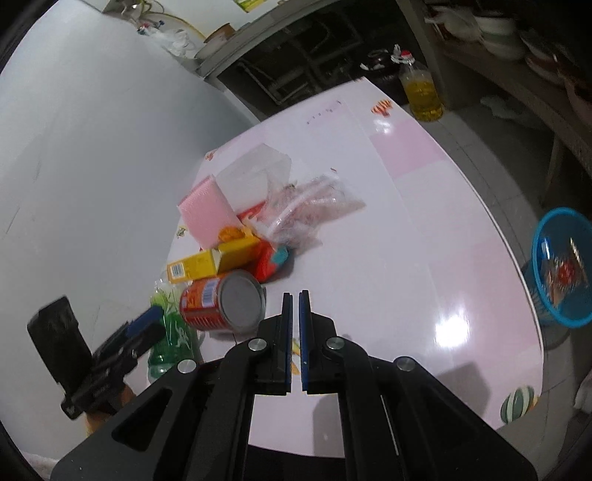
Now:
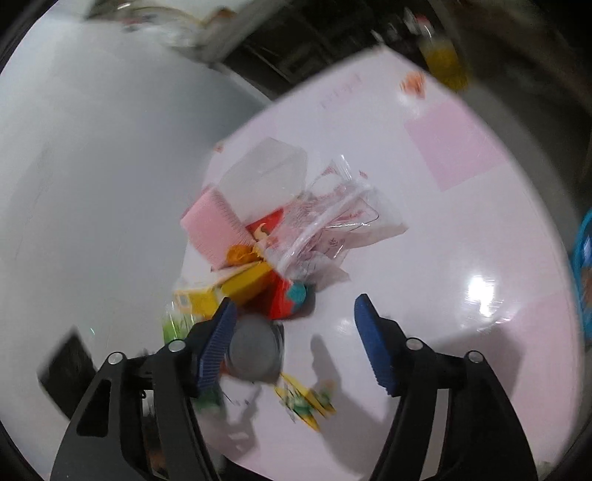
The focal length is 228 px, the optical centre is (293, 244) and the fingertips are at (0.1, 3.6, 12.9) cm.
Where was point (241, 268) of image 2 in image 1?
[231, 241]
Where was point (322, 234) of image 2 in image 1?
[302, 209]
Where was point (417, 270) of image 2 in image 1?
[373, 233]
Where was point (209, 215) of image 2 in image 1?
[205, 201]
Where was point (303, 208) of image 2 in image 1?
[287, 195]
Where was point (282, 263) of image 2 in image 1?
[270, 229]
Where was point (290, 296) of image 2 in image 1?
[274, 260]
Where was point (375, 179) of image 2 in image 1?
[342, 173]
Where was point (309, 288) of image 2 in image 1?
[290, 251]
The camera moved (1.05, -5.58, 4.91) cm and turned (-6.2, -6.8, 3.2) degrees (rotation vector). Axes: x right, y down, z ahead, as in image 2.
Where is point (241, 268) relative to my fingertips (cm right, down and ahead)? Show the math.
In image 1: (231, 241)
Lens distortion: small
With the camera's turn undone = (231, 241) rotated by (6.2, 6.8, -3.2) degrees = (258, 219)
Shift in y = 219 − 268 = -49 px
Pixels from centre = 219 − 244 = -25 px
Depth = (focal length × move down − pixels from centre × move ahead) / shift = (228 × (-5.58) − (-25) × 4.91) / (-49) = (-1272.24 − (-122.75)) / (-49) = -1149.49 / (-49) = 23.5 cm
Right of the camera ≈ -5.6 cm
Down from the camera ≈ 2.4 cm
Offset = (right, down, depth) − fingertips = (-5.6, 2.4, 23.5) − (0.1, 3.6, 12.9) = (-5.7, -1.2, 10.6) cm
Is that point where the fingertips would close? no
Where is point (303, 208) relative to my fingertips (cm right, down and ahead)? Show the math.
In image 1: (287, 195)
Lens distortion: small
With the camera's turn undone = (287, 195) rotated by (6.2, 6.8, -3.2) degrees = (311, 168)
Shift in y = 168 − 208 = -40 px
Pixels from centre = 168 − 244 = -76 px
Depth = (focal length × move down − pixels from centre × move ahead) / shift = (228 × (-5.58) − (-76) × 4.91) / (-40) = (-1272.24 − (-373.16)) / (-40) = -899.08 / (-40) = 22.5 cm
Right of the camera = (x − centre x) × depth / focal length = (303 − 293) × 22.5 / 228 = 1.0 cm
Down from the camera = (y − centre y) × depth / focal length = (208 − 244) × 22.5 / 228 = -3.6 cm
Offset = (right, down, depth) − fingertips = (1.0, -3.6, 22.5) − (0.1, 3.6, 12.9) = (0.9, -7.2, 9.6) cm
Is that point where the fingertips would close? no
